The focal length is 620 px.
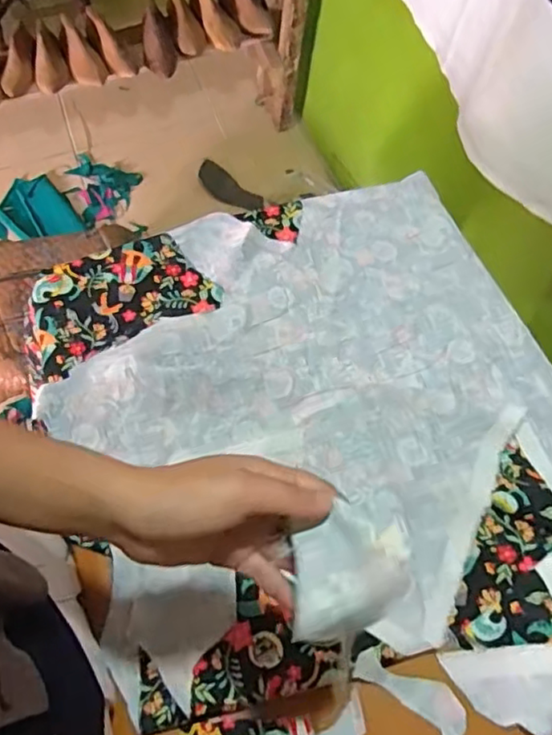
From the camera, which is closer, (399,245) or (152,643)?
(152,643)

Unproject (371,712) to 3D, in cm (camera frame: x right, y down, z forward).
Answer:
(11.8, 44.4, 88.8)

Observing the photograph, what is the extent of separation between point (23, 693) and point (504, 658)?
0.377m

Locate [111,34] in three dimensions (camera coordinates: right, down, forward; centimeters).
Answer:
(-39.2, -79.1, 136.9)

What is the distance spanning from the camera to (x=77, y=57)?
1361 millimetres

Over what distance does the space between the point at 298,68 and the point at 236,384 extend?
114.7 cm

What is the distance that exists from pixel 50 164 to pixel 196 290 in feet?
3.694

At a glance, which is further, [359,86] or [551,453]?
[359,86]

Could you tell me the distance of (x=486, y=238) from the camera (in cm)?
111.9

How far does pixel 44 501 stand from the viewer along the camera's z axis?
1.076ft

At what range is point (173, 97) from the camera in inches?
65.68

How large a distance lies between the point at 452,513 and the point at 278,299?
26.0 centimetres

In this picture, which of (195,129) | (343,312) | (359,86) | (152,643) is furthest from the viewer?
(195,129)

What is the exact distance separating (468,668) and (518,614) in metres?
0.059

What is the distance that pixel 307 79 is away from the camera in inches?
58.75

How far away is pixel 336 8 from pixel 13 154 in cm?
88.3

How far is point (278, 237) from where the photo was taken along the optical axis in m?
0.685

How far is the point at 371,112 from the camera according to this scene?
1.487 m

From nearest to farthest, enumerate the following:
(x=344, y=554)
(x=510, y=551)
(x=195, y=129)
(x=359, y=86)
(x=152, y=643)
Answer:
(x=344, y=554) < (x=152, y=643) < (x=510, y=551) < (x=359, y=86) < (x=195, y=129)

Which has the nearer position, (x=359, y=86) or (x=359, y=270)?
(x=359, y=270)

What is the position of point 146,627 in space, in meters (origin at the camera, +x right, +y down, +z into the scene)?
(-0.107, 0.203, 0.512)

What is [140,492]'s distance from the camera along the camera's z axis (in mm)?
320

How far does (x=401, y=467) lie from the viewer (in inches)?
23.01
